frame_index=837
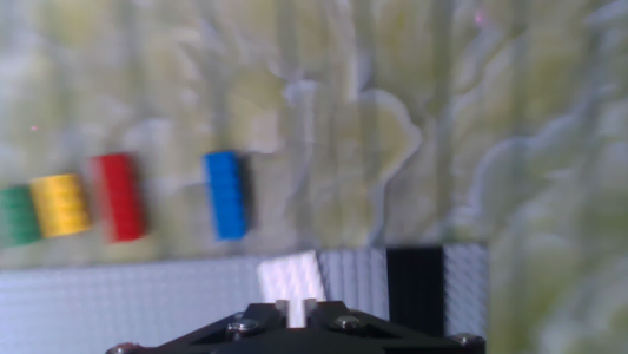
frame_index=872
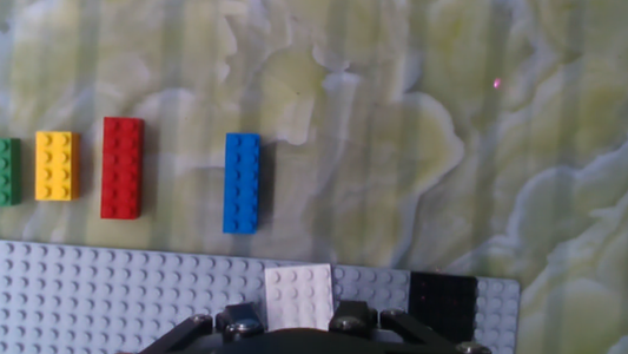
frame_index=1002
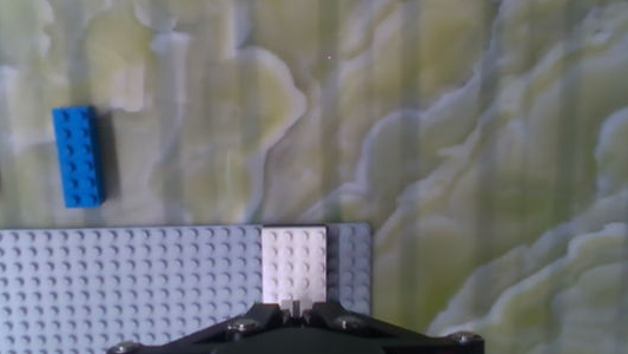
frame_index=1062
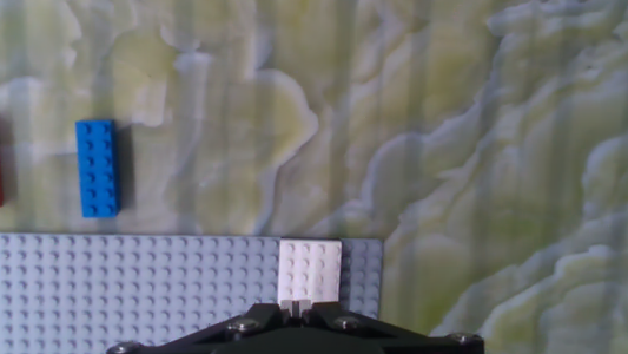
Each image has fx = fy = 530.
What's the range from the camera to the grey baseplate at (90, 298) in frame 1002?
approx. 10.7 inches
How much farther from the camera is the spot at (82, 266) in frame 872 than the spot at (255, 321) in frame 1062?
4.8 inches
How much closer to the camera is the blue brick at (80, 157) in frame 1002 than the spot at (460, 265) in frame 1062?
1.9 inches
